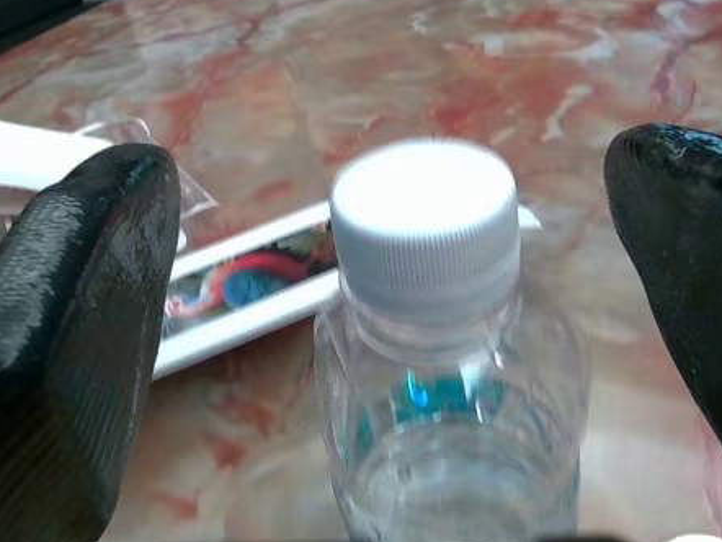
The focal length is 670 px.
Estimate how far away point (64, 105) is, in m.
0.599
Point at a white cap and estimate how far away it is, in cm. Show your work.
Position in the image: (425, 208)
Edges: (334, 236), (518, 226)
Span in pixels = sqrt((518 - 334)^2 + (236 - 226)^2) = 184 px
True span ≈ 2.8 cm
Depth = focal length * true span / span in pixels = 670 * 2.8 / 184 = 10.2 cm
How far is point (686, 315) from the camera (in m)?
0.083
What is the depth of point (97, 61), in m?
0.704
